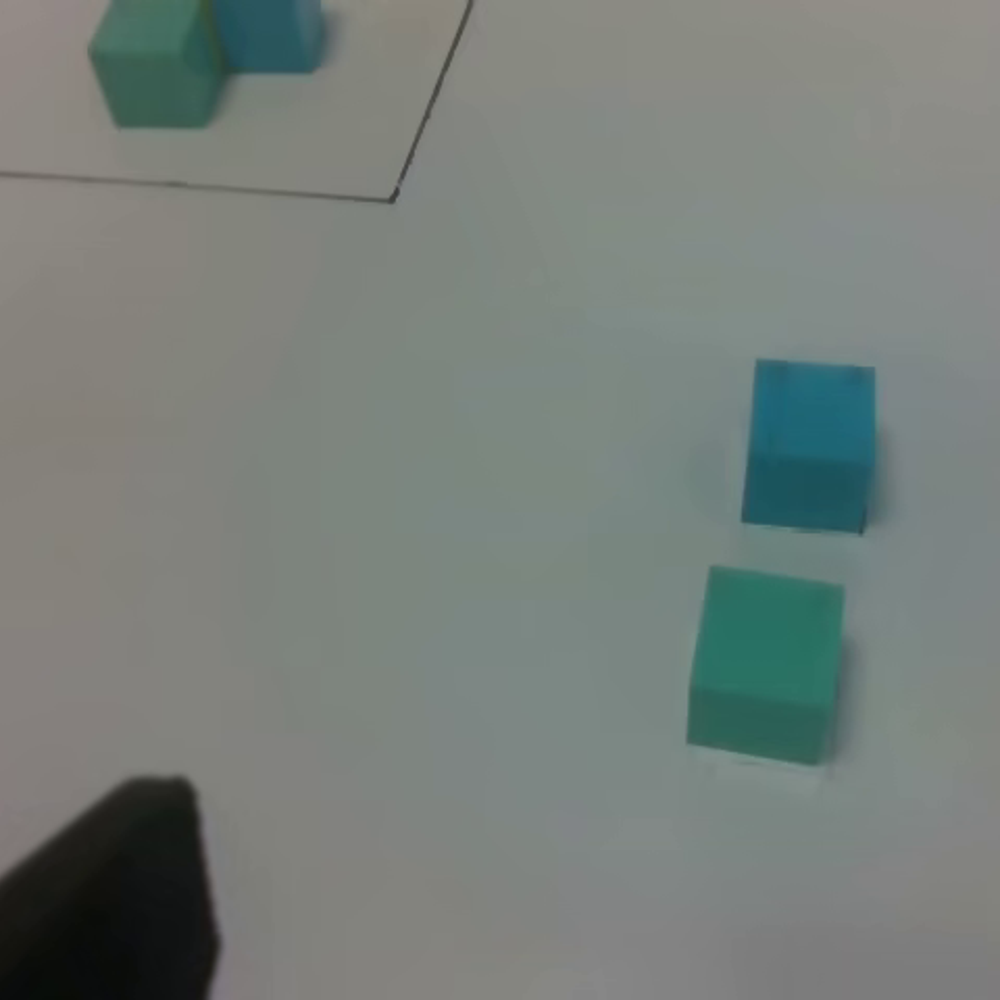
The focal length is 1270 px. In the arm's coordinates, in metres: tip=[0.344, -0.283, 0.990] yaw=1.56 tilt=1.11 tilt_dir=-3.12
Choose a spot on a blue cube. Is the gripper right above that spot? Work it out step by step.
Blue cube: at (811, 442)
Spot straight below the gripper: below the picture
Gap right in the picture ≈ 0.066 m
Gap up in the picture ≈ 0.220 m
Picture right, in the arm's axes = (cos(yaw), sin(yaw)) = (cos(1.56), sin(1.56)) = (0.011, 1.000)
Picture up, in the arm's axes = (-sin(yaw), cos(yaw)) = (-1.000, 0.011)
Move = gap right × picture right + gap up × picture up = 0.066 × (0.011, 1.000) + 0.220 × (-1.000, 0.011) = (-0.219, 0.068) m
Goal = tip + move = (0.344, -0.283) + (-0.219, 0.068) = (0.125, -0.215) m
Distance to move = √((-0.219)² + 0.068²) = 0.229 m
Lined up (within 0.02 m)? 0.229 ≥ 0.02, so no
